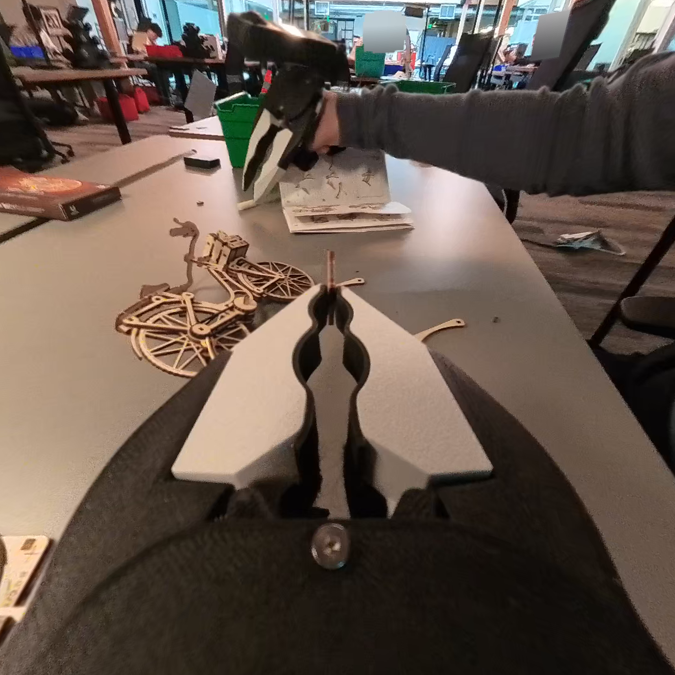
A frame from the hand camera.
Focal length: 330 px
> Give the depth of the dark red box at [29, 192] relative to the camera. Use mm. Roughly is fine. Tell me briefly.
Depth: 410 mm.
> Give the depth of the thin wooden strip at [330, 268] relative to the camera. Use mm. Roughly is fine. Tell me briefly.
Depth: 146 mm.
> Give the depth of the instruction booklet at [338, 194] relative to the camera. Use mm. Roughly is fine. Tell me briefly.
Depth: 464 mm.
> Give the depth of pixel [167, 266] relative to the camera. Use mm. Roughly is fine. Tell me briefly.
Depth: 328 mm.
> Give the depth of pixel [142, 20] relative to the camera. Use mm. Roughly is fine. Tell me briefly.
Depth: 4403 mm.
> Give the depth of pixel [560, 291] relative to the camera. Use mm. Roughly is fine. Tell me briefly.
Depth: 1626 mm.
> Depth-wise, which is further back, pixel [88, 351] or pixel [209, 468]? Tell me briefly.
It's pixel [88, 351].
> distance from camera to pixel [525, 483]? Use mm. Roughly is fine. Tell me briefly.
I'd estimate 64 mm.
